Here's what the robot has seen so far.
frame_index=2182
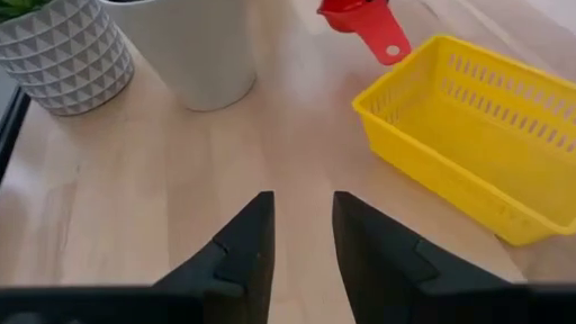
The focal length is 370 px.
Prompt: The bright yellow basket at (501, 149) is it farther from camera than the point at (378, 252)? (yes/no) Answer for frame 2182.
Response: Yes

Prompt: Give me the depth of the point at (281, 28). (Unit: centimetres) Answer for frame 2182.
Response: 47.1 cm

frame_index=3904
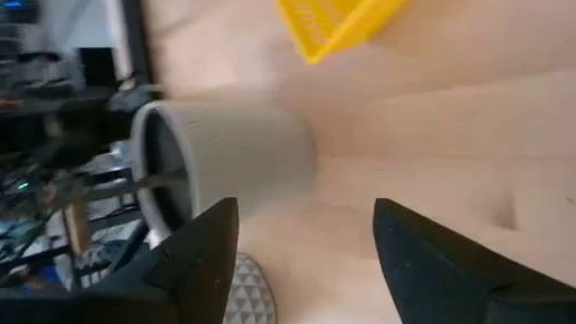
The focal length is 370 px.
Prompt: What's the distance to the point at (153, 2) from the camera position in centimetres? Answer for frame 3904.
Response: 58.8 cm

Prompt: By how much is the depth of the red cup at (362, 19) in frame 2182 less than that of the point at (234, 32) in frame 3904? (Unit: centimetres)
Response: 7.8 cm

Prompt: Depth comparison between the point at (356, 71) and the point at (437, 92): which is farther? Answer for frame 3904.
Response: The point at (356, 71)

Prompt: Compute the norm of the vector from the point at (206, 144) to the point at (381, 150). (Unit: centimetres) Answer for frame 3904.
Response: 14.2 cm

